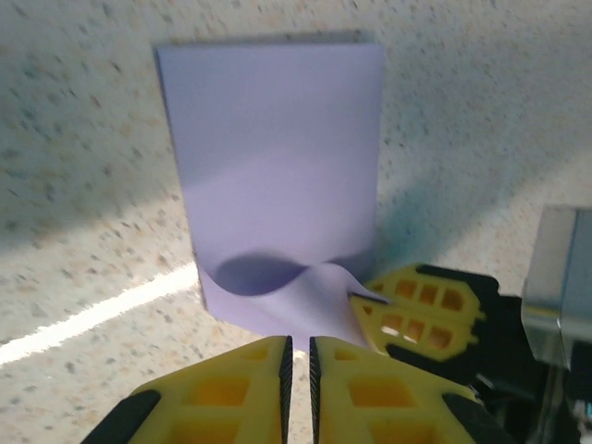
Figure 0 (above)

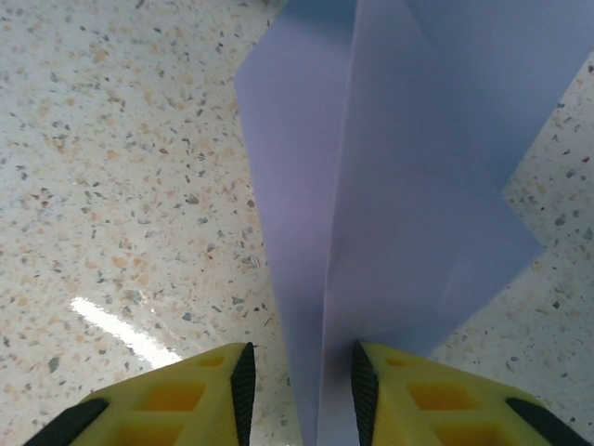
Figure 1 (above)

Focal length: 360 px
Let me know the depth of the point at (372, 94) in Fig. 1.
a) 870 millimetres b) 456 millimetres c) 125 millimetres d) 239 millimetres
c
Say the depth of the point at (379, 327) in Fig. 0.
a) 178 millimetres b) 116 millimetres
a
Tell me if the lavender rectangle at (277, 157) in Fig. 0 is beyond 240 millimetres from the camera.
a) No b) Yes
a
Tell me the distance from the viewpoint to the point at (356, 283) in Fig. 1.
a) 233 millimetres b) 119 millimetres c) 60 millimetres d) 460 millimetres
b
